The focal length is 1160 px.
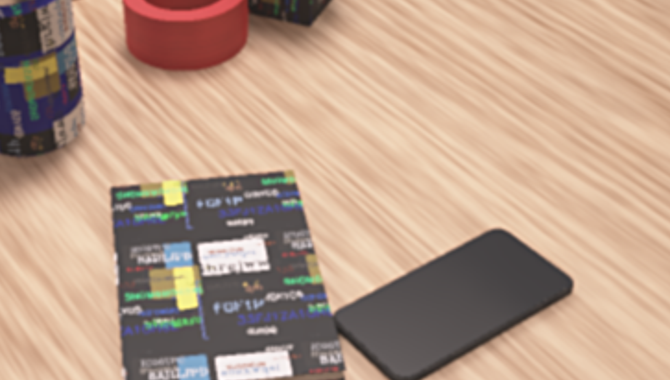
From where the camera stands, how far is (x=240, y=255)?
766mm

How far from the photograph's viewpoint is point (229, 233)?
0.783 m

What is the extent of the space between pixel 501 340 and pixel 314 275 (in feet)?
0.401

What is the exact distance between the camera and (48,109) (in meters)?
0.833

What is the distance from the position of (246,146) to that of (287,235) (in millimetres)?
118

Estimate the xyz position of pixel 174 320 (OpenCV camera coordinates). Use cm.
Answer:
(-9.9, 8.1, 71.7)

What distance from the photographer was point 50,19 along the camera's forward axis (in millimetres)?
795

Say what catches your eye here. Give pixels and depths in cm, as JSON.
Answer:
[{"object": "phone", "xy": [451, 305], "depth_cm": 74.3}]

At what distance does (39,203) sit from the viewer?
81.6 centimetres

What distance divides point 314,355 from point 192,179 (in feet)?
0.615

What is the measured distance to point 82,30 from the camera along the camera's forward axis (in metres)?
0.998

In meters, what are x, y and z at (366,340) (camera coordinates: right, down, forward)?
(0.019, 0.092, 0.716)

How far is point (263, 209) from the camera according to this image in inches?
31.62

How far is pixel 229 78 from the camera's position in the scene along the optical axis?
3.106 ft

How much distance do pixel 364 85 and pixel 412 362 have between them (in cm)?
30.5
